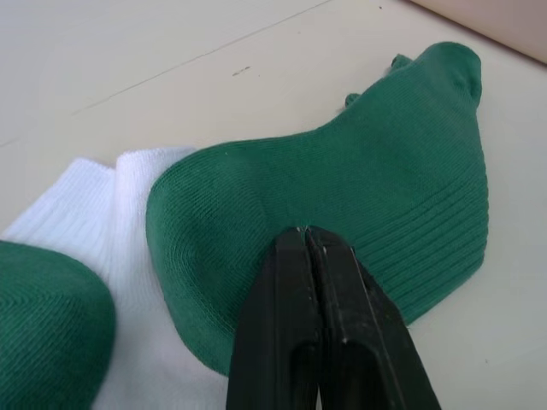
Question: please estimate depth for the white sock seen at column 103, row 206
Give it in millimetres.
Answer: About 106 mm

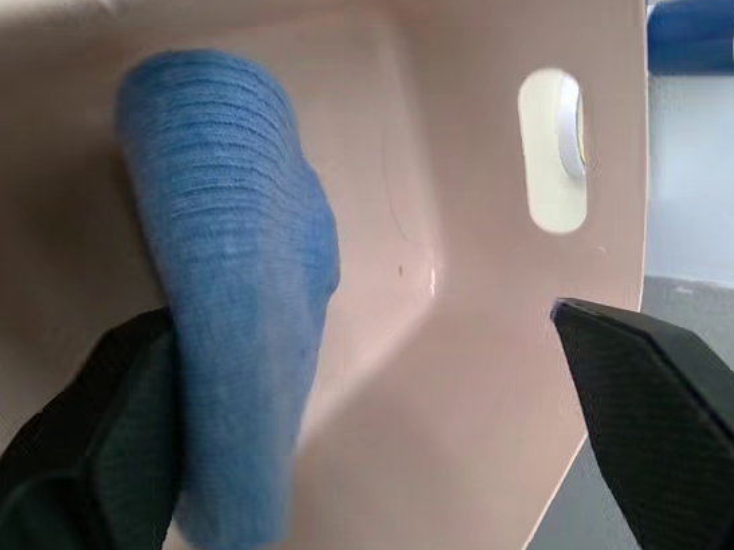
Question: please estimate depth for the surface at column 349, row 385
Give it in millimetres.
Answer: About 231 mm

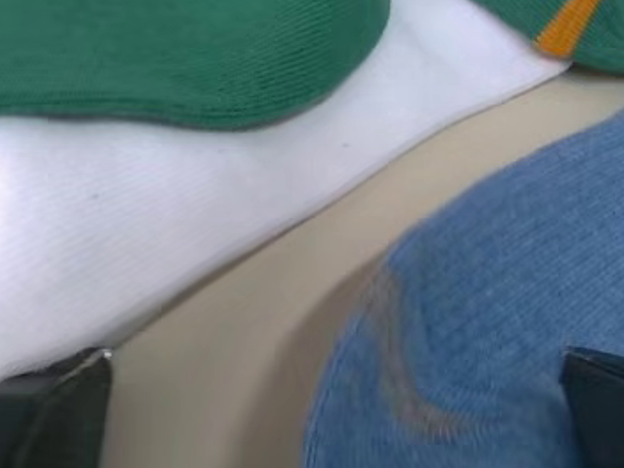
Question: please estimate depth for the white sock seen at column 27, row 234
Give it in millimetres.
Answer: About 94 mm

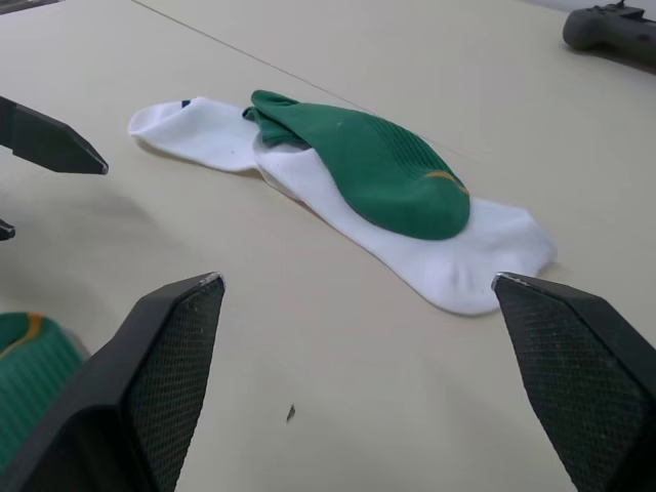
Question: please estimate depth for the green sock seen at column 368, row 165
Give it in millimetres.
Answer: About 266 mm

